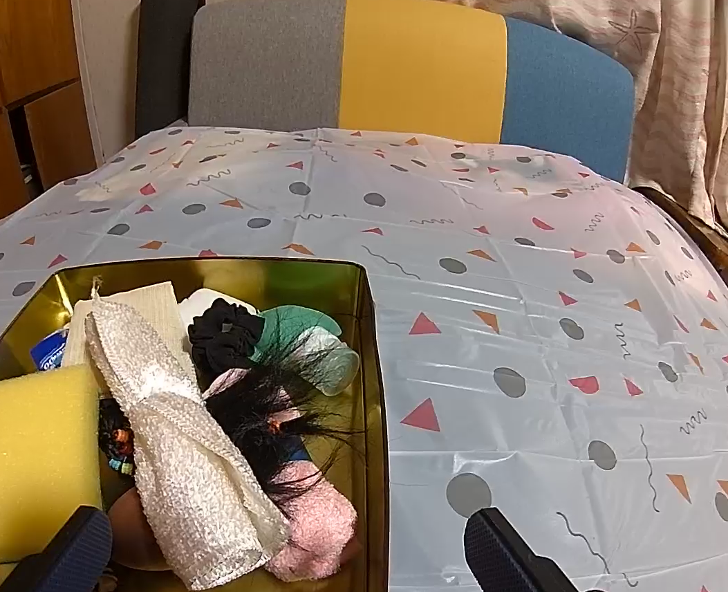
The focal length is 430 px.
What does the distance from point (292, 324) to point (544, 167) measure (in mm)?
706

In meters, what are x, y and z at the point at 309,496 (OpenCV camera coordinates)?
(-0.024, 0.094, 0.182)

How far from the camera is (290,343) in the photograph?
0.918 ft

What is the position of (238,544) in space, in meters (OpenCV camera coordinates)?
(-0.044, 0.089, 0.130)

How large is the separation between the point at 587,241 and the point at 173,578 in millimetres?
649

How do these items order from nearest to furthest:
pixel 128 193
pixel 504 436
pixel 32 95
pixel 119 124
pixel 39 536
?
pixel 39 536
pixel 504 436
pixel 128 193
pixel 32 95
pixel 119 124

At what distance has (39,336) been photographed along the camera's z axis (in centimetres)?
28.3

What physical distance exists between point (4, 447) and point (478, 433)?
29.1 cm

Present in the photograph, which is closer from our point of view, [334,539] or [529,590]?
[529,590]

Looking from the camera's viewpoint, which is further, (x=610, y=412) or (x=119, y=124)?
(x=119, y=124)

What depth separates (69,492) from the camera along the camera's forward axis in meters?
0.138

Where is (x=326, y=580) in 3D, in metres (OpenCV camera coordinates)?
(-0.014, 0.145, 0.183)

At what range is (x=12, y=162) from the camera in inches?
33.25

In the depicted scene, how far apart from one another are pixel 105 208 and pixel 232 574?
55.8cm

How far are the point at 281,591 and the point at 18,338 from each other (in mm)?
277

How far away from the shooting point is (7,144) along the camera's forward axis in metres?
0.808

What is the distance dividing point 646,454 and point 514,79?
0.893 m

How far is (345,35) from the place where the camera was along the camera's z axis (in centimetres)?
87.2

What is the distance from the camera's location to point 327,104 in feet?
3.088

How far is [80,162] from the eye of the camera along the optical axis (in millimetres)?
1174

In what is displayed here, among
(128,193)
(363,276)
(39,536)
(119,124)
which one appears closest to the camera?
(39,536)

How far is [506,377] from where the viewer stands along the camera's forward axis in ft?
1.083

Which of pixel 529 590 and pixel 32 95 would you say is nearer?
pixel 529 590
